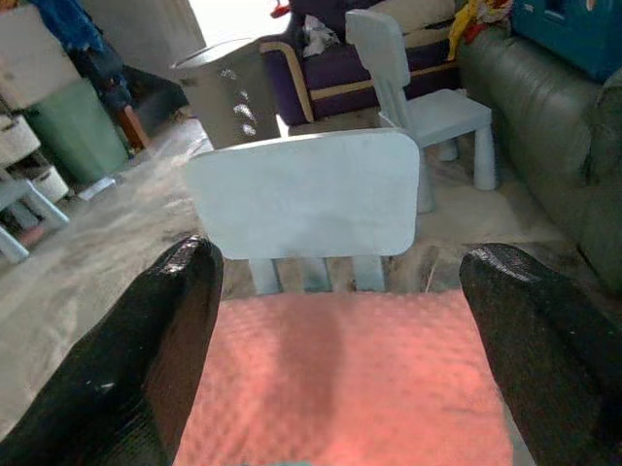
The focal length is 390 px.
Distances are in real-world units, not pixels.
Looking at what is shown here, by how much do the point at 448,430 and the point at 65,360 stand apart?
437 millimetres

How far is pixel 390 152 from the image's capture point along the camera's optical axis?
1.658ft

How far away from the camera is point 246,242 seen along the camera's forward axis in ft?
2.138

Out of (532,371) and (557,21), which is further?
(557,21)

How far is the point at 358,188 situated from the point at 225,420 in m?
0.337

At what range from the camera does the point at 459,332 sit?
0.474m

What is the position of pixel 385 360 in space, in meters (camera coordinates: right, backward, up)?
(0.090, -0.468, -0.156)

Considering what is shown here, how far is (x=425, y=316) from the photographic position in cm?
50.0

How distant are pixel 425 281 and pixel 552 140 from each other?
483 millimetres

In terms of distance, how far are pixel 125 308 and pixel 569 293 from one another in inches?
3.14

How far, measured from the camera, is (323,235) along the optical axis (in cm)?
60.0

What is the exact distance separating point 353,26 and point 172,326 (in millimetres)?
1356

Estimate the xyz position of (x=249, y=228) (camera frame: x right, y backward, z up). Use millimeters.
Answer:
(-97, -636, 1)

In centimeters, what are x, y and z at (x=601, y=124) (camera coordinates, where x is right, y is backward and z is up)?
(58.1, -78.1, 20.9)

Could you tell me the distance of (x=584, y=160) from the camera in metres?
0.842

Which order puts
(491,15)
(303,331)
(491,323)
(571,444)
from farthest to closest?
(491,15) → (303,331) → (491,323) → (571,444)

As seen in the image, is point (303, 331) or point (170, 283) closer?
point (170, 283)

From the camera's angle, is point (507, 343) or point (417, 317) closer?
point (507, 343)

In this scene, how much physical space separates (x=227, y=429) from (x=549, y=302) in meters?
0.471

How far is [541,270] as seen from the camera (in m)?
0.081

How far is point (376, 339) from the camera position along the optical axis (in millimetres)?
491

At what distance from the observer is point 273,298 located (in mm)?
587

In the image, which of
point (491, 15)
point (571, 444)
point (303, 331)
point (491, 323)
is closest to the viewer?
point (571, 444)
